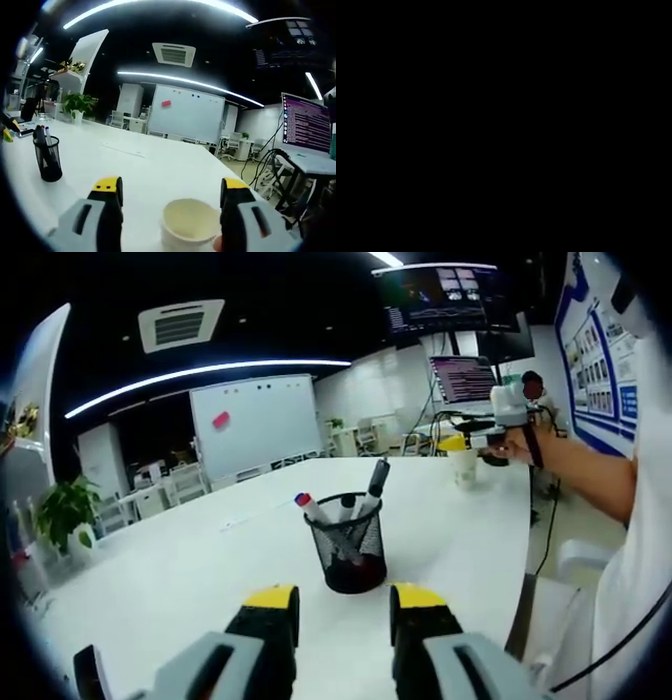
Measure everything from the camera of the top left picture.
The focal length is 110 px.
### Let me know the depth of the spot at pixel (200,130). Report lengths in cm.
Around 130.9 centimetres.

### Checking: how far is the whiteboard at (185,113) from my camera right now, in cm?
Around 131.4 centimetres.

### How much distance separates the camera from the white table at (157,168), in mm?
Around 417 millimetres.

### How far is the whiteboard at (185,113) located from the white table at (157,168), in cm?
Around 97.5 centimetres.

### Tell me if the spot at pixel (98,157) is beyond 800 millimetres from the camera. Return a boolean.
False

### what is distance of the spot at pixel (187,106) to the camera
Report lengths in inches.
Around 51.6 inches.

